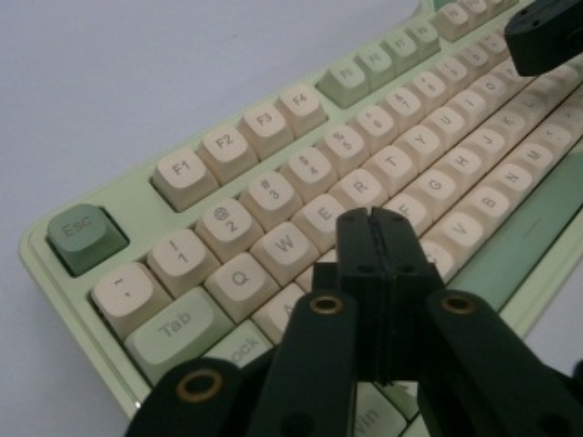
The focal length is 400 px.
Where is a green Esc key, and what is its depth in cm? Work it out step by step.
Location: (86, 239)
Endpoints: (66, 209), (101, 260)
Size in the image = √((101 - 66)² + (260 - 209)²) = 62 px
Actual size ≈ 2.0 cm
Distance from the camera = focal length × actual size / size in the image = 400 × 2.0 / 62 = 12.9 cm
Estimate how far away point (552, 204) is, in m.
0.158
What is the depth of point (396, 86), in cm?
19.0
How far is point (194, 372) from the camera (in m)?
0.058
